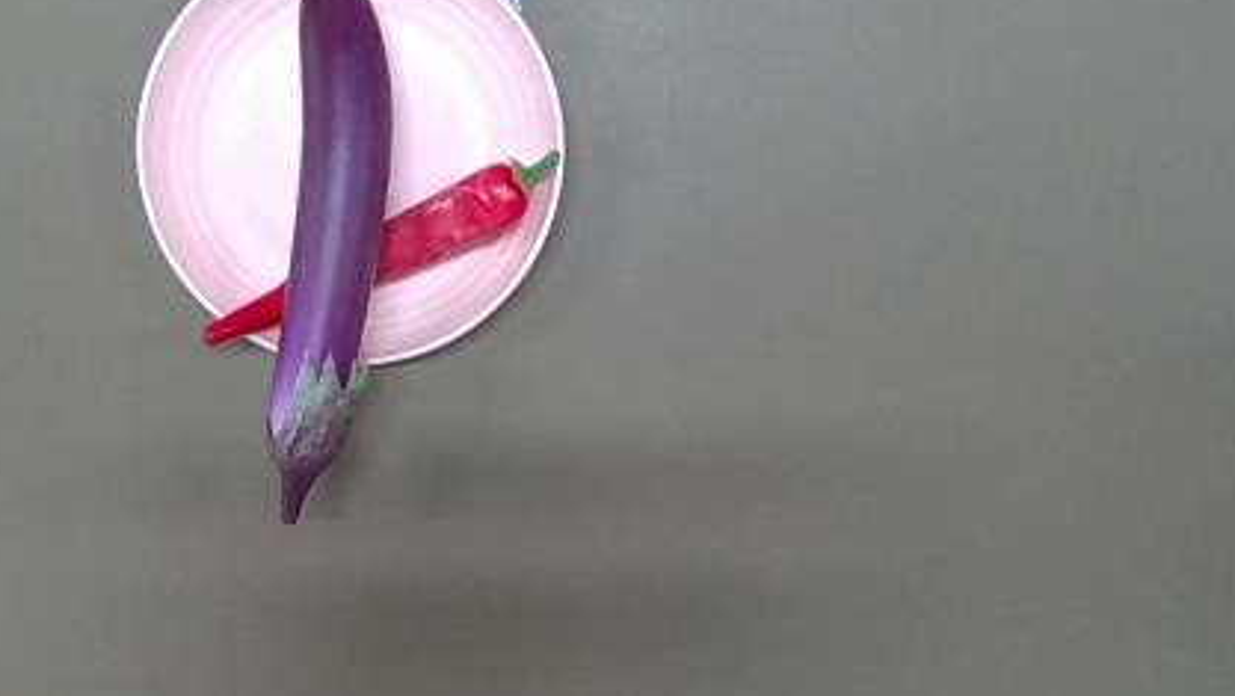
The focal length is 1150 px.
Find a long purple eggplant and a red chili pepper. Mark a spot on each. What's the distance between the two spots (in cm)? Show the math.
Long purple eggplant: at (342, 45), depth ≈ 50.0 cm
Red chili pepper: at (481, 205), depth ≈ 51.0 cm
Gap in the image plane ≈ 9.2 cm
Depth gap = 51.0 - 50.0 = 1.0 cm
Total distance = √(gap in the image plane² + depth gap²) = √(9.2² + 1.0²) = 9.3 cm
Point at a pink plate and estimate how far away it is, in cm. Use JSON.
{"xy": [472, 87], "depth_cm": 53.4}
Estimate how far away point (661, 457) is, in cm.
55.2
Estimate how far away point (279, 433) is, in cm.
49.6
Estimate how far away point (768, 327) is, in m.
0.543
